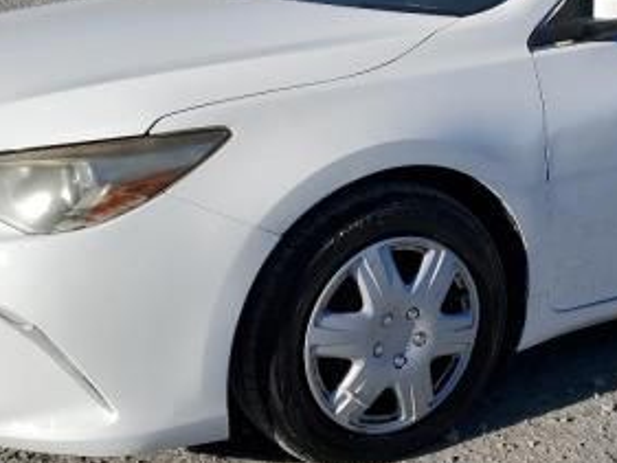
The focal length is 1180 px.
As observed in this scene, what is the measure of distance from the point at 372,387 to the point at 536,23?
1.05 meters

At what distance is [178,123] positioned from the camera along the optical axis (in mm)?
2640

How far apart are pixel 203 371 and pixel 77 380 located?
0.27 m

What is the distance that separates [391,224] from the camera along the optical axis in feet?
9.36

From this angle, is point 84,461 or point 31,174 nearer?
point 31,174

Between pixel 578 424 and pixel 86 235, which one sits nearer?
pixel 86 235

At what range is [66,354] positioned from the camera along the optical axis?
2614 millimetres

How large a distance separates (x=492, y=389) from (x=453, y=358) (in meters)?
0.31

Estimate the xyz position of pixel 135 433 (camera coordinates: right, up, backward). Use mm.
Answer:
(-380, -446, -2706)

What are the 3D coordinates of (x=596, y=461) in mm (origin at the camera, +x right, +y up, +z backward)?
(745, -599, -3040)

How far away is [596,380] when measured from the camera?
3.52 metres

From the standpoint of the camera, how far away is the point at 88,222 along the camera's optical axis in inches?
101

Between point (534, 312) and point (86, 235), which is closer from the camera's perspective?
point (86, 235)

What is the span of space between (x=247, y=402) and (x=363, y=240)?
18.5 inches

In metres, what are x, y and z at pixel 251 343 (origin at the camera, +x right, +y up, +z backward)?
(-0.13, -0.26, -2.76)

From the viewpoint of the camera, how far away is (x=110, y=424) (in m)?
2.69

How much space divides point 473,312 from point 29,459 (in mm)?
1192

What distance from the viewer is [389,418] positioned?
3030 mm

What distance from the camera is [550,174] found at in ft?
10.0

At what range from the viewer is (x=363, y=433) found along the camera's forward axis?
117 inches

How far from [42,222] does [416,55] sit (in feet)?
3.26
